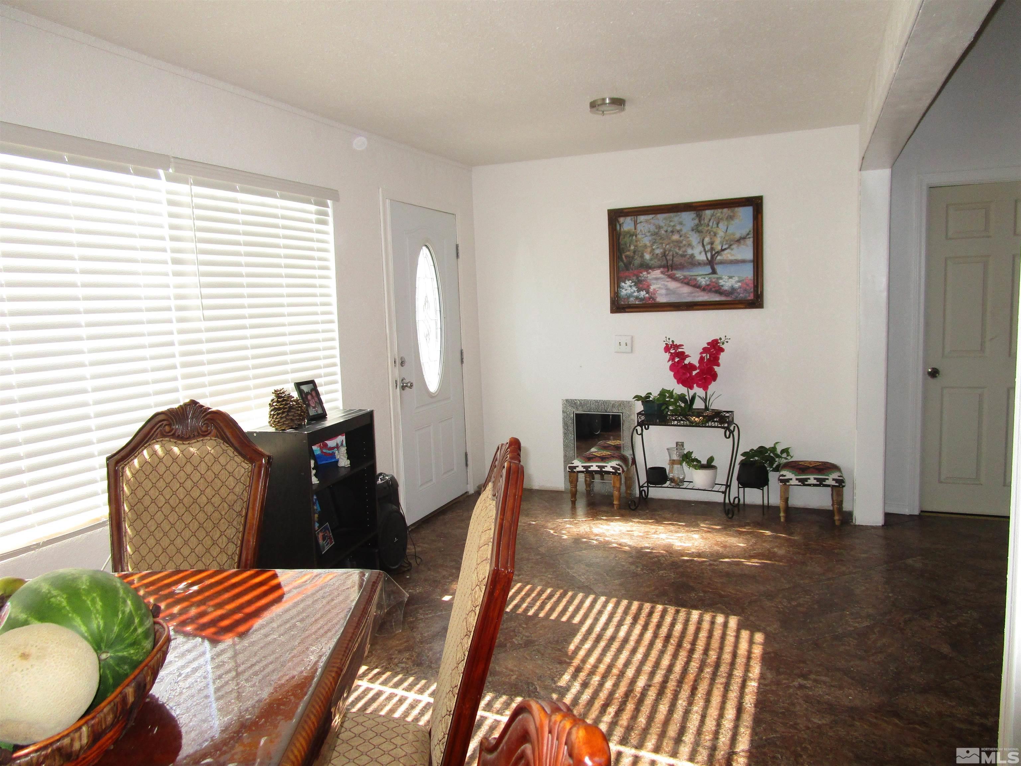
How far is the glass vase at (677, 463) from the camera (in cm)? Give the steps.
Edges: (678, 442), (680, 486)
Real size ≈ 31.4 cm
Apparent size = √((680 − 678)² + (486 − 442)²) = 44 px
Focal length ≈ 660 px
Depth = focal length × real size ÷ apparent size = 660 × 31.4 ÷ 44 = 471.0 cm
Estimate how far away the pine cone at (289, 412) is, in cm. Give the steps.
Edges: (281, 388), (281, 430)
Real size ≈ 19.2 cm
Apparent size = 430 − 388 = 42 px
Depth = focal length × real size ÷ apparent size = 660 × 19.2 ÷ 42 = 301.7 cm
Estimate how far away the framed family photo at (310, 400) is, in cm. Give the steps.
Edges: (304, 380), (318, 420)
Real size ≈ 20.6 cm
Apparent size = √((318 − 304)² + (420 − 380)²) = 42 px
Depth = focal length × real size ÷ apparent size = 660 × 20.6 ÷ 42 = 323.7 cm
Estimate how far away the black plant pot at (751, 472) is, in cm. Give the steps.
Edges: (737, 474), (768, 474)
Real size ≈ 20.8 cm
Apparent size = 768 − 737 = 31 px
Depth = focal length × real size ÷ apparent size = 660 × 20.8 ÷ 31 = 442.8 cm
